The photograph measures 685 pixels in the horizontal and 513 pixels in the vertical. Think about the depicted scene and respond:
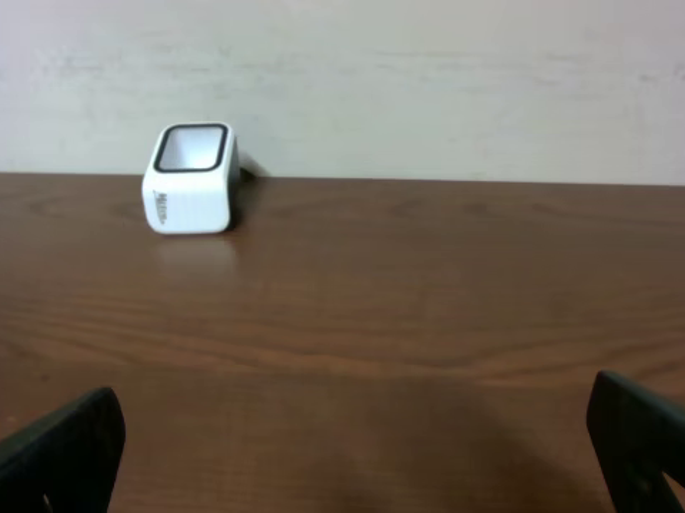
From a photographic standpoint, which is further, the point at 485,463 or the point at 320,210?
the point at 320,210

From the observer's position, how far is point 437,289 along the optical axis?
40.1 cm

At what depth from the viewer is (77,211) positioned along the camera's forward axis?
0.55m

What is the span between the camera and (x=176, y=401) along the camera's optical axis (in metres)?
0.31

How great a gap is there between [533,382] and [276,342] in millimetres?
184

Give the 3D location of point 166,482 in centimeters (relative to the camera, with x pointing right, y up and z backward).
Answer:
(-9.8, -12.6, -25.7)

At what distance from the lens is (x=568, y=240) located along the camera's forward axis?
46.5cm

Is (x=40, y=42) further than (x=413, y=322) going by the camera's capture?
Yes

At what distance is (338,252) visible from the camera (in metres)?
0.46

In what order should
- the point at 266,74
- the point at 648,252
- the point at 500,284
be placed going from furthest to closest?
the point at 266,74 → the point at 648,252 → the point at 500,284

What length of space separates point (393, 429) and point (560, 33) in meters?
0.46

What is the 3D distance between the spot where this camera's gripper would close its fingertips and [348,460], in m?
0.19

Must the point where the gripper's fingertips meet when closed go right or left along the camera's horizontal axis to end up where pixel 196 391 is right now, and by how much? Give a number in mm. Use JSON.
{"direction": "left", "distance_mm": 99}

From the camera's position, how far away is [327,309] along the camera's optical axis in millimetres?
382

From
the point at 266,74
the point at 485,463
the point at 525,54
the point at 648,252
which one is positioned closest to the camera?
the point at 485,463

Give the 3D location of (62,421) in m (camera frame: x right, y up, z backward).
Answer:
(-0.048, -0.028, -0.079)

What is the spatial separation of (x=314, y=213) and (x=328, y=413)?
282 millimetres

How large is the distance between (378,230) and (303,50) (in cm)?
23.1

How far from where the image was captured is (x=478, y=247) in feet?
1.50

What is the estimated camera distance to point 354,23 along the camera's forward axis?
0.51 metres

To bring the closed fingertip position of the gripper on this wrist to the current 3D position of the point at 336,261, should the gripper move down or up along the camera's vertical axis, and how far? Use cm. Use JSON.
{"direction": "up", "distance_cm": 3.0}

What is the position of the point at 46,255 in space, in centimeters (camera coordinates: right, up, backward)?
(-29.8, 0.1, -46.6)

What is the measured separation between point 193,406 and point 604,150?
0.54 m

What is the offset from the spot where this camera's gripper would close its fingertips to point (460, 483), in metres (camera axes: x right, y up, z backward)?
(0.064, -0.090, -0.157)

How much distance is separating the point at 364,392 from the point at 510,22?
42.6 centimetres

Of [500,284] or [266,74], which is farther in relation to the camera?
[266,74]

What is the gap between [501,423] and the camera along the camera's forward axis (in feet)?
0.93
